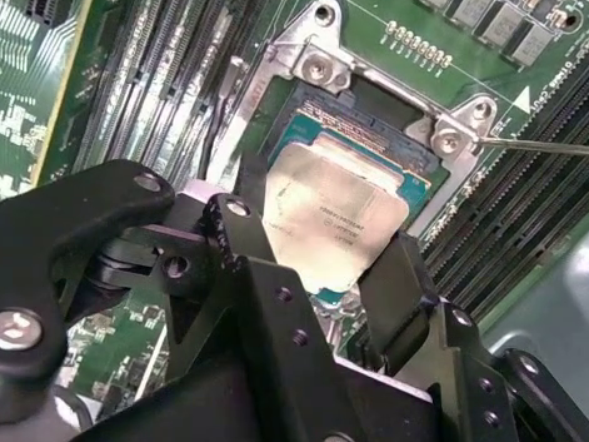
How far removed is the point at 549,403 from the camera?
10.4 cm

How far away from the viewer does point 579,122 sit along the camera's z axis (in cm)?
15.5

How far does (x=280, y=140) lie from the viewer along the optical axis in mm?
141

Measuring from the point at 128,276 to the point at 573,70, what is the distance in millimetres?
138

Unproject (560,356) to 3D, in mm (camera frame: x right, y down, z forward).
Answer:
(91, 46, 166)

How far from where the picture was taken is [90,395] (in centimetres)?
22.0

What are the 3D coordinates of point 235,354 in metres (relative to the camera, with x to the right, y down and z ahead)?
(-0.010, 0.022, 0.081)

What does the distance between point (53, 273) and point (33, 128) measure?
0.326ft

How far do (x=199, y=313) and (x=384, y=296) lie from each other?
0.210ft

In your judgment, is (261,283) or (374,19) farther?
(374,19)

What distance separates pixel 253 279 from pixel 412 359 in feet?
0.173

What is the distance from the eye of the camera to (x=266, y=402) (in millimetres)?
70

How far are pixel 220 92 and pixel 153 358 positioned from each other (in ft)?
0.393

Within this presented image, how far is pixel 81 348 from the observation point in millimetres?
206

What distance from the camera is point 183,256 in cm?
10.7

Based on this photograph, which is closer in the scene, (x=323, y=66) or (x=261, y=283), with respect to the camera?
(x=261, y=283)

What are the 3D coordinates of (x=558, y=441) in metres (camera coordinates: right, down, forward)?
(0.054, 0.045, 0.098)

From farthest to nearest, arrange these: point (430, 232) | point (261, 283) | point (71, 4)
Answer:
point (430, 232) → point (71, 4) → point (261, 283)

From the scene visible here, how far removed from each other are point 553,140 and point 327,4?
0.083m

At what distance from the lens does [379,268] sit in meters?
0.154

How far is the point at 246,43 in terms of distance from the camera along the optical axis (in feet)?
0.471

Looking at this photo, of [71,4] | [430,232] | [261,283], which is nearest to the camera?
[261,283]

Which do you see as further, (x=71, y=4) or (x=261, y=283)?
(x=71, y=4)
